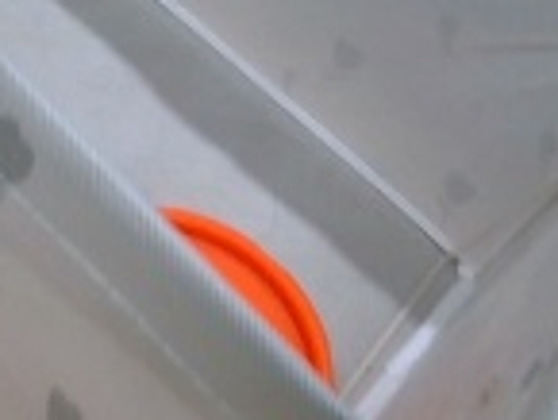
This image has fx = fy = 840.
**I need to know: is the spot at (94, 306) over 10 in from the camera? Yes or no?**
No

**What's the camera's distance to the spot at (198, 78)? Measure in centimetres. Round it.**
47 cm

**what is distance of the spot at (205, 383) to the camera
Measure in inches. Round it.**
7 in

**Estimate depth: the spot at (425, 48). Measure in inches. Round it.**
17 in

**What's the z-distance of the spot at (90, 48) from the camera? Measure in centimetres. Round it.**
45 cm

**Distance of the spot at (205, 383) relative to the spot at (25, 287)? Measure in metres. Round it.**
0.05 m

